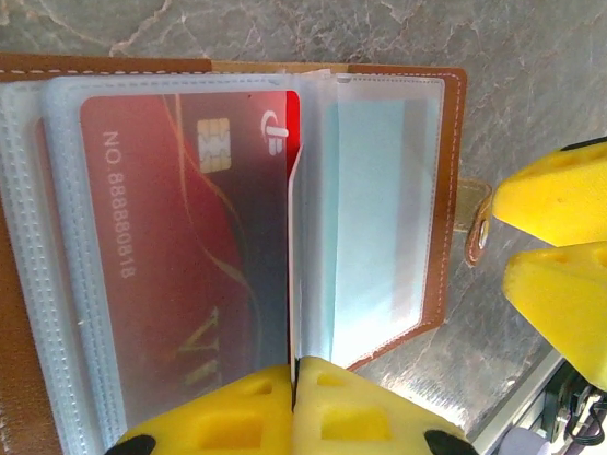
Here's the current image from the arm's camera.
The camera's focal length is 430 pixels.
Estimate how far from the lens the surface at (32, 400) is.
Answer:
8.4 cm
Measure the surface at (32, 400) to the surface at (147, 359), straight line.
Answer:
2.3 cm
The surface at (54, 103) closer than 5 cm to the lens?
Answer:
Nope
